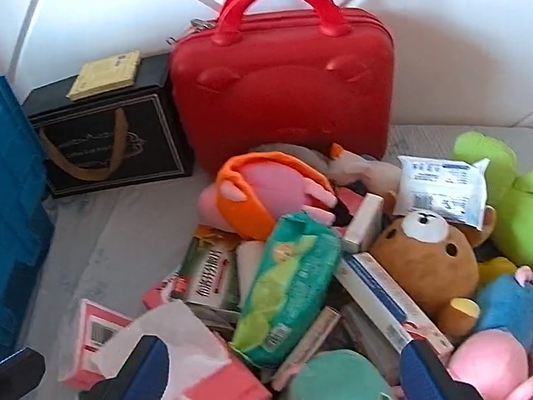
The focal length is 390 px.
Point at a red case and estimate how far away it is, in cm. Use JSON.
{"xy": [281, 83], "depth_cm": 44.4}
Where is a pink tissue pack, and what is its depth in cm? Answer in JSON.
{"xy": [205, 395], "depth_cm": 31.0}
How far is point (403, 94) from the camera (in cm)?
63.2
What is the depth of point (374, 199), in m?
0.413
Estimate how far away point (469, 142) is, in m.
0.434
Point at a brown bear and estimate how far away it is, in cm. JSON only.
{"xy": [428, 255], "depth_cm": 36.1}
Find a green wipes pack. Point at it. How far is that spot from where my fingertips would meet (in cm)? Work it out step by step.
Where the fingertips would meet: pixel (284, 348), depth ≈ 12.9 cm
Green wipes pack: pixel (288, 293), depth ≈ 34.9 cm
Forward = object depth − fingertip depth = 34.9 − 12.9 = 22.0 cm
Right of the fingertips ≈ 0.5 cm
Down from the fingertips ≈ 1.1 cm
Total distance = √(forward² + right² + down²) = √(22.0² + 0.5² + 1.1²) = 22.0 cm
